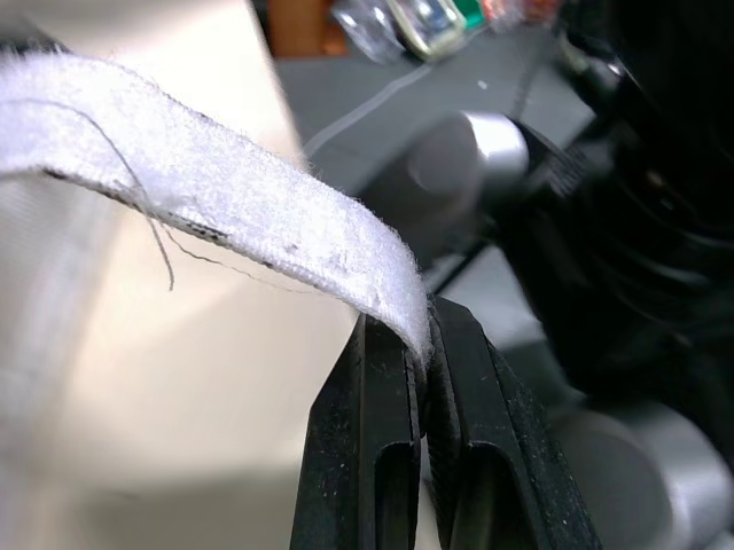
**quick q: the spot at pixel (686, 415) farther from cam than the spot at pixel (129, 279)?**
yes

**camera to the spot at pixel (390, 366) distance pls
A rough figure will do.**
around 69 mm

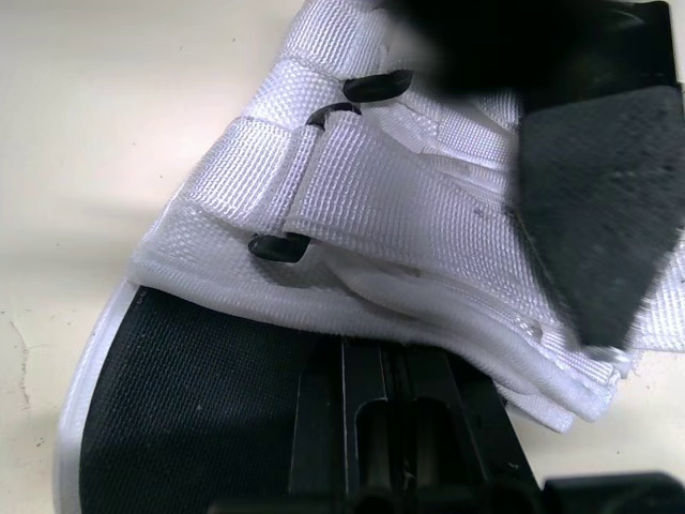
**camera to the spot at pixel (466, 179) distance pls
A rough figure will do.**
around 96 mm

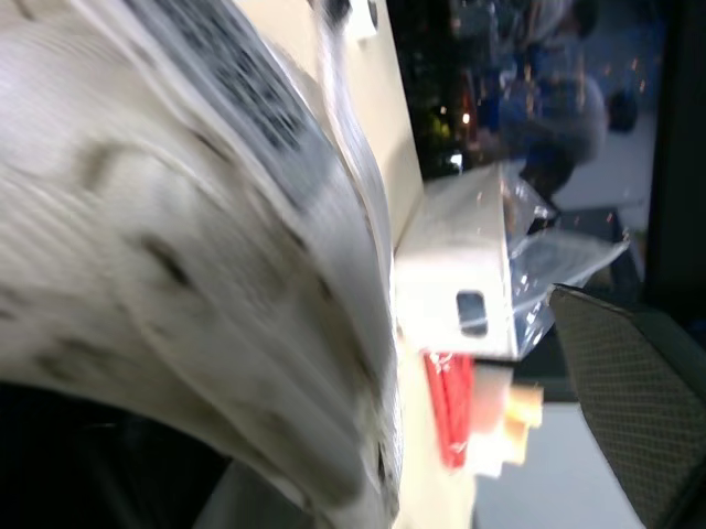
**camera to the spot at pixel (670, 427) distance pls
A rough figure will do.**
around 62 mm

